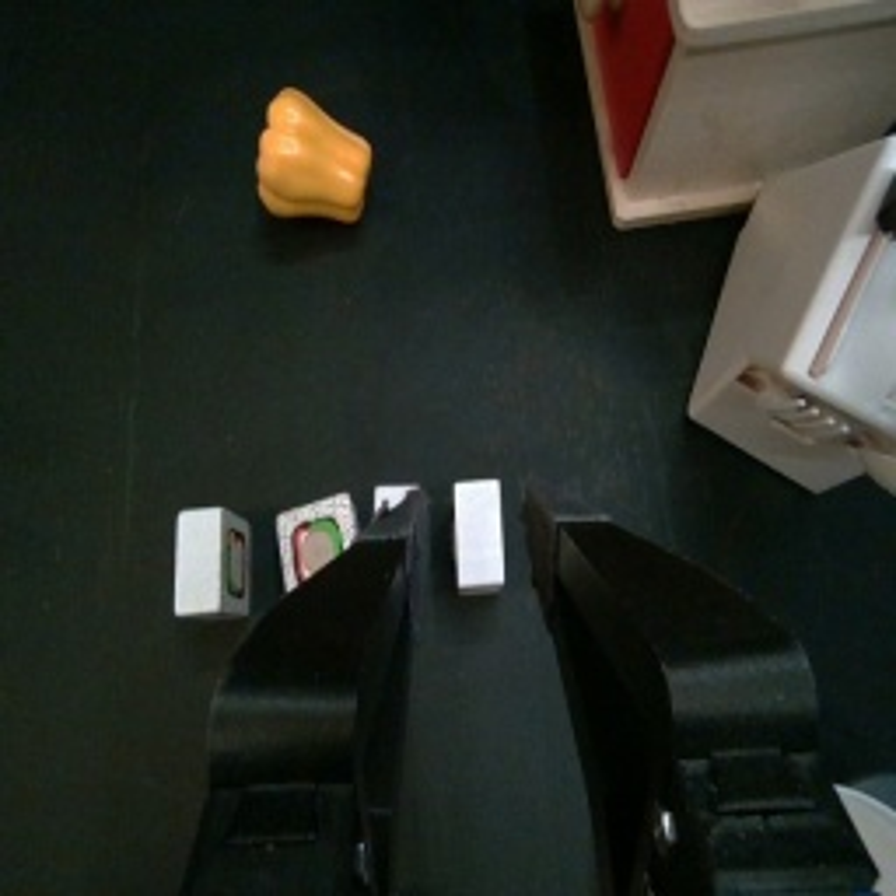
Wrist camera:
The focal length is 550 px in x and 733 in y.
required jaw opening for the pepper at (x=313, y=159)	6 centimeters.
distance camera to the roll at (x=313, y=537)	27 centimeters.
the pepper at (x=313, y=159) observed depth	30 centimeters.
